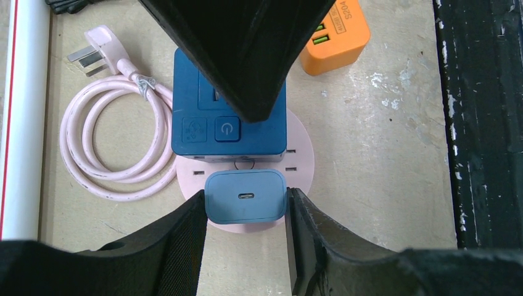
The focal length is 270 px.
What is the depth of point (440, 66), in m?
0.22
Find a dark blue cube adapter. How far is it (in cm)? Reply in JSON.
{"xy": [213, 138], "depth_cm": 13.1}
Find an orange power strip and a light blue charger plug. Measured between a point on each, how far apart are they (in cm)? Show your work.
Orange power strip: at (340, 38), depth ≈ 19.4 cm
Light blue charger plug: at (245, 192), depth ≈ 13.5 cm
Gap in the image plane ≈ 12.3 cm
Depth gap = 19.4 - 13.5 = 5.9 cm
Total distance = √(gap in the image plane² + depth gap²) = √(12.3² + 5.9²) = 13.6 cm
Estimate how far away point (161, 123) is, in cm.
22.0
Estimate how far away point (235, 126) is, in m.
0.13
